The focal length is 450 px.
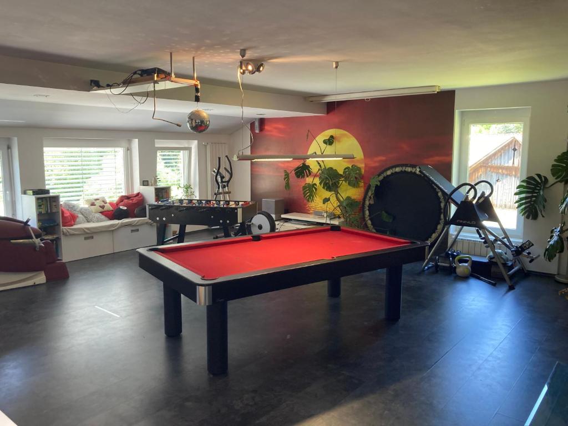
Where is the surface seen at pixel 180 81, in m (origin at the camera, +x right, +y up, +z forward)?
(-0.93, 1.18, 4.05)

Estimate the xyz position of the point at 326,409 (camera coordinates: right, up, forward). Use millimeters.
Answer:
(288, -1318, 3002)

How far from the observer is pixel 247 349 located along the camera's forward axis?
3.90 m

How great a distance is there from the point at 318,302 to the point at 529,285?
2.79 m

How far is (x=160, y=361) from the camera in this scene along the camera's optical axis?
12.0 ft

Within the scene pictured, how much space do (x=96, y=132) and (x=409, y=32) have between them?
6305 mm

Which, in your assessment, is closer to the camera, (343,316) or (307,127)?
(343,316)

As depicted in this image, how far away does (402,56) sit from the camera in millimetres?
4172

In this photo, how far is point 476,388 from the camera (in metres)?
3.25

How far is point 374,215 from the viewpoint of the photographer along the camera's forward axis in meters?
7.58

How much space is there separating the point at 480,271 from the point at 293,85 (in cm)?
364

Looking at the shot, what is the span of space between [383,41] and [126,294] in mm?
3984

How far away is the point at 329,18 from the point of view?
2.90m

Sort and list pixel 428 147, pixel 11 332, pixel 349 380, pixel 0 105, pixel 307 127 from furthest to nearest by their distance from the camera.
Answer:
pixel 307 127, pixel 428 147, pixel 0 105, pixel 11 332, pixel 349 380

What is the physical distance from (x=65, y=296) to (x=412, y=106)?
5.59 metres

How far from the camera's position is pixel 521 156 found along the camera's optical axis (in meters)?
6.52

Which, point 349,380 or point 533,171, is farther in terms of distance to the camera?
point 533,171

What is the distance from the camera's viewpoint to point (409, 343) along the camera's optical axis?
158 inches

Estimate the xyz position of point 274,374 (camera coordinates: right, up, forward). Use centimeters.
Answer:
(-7, -125, 348)

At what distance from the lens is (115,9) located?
268cm

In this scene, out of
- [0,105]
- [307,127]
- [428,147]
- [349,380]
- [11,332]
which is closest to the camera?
[349,380]

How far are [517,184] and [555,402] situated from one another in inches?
205

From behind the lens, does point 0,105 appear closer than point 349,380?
No
